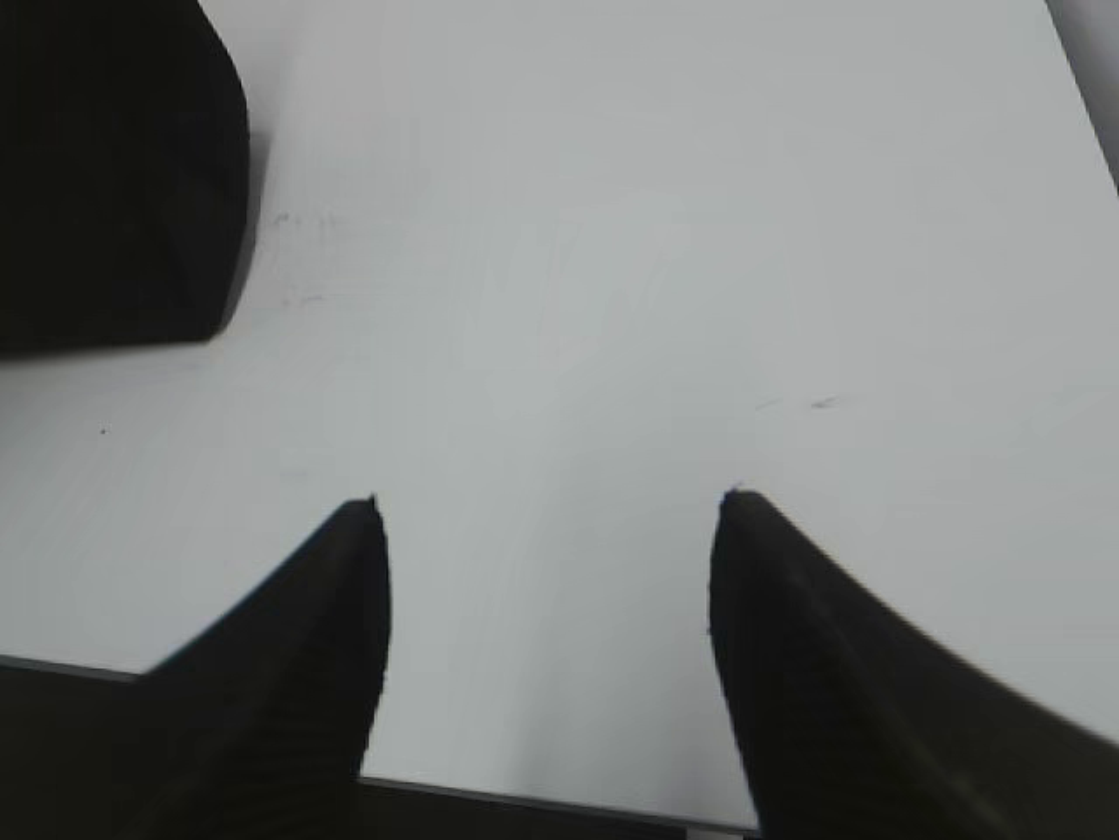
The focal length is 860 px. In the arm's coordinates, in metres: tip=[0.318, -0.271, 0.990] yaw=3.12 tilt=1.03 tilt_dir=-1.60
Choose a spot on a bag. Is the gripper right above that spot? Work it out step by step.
Bag: pixel (105, 175)
Spot straight below the gripper: (538, 826)
Error right in the picture ≈ -0.177 m
Error up in the picture ≈ 0.227 m
Picture right, in the arm's axes = (cos(yaw), sin(yaw)) = (cos(3.12), sin(3.12)) = (-1.000, 0.022)
Picture up, in the arm's axes = (-sin(yaw), cos(yaw)) = (-0.022, -1.000)
Move = error right × picture right + error up × picture up = -0.177 × (-1.000, 0.022) + 0.227 × (-0.022, -1.000) = (0.172, -0.231) m
Goal = tip + move = (0.318, -0.271) + (0.172, -0.231) = (0.490, -0.502) m
Distance to move = √(0.172² + (-0.231)²) = 0.288 m
Lined up (within 0.02 m)? 0.288 ≥ 0.02, so no
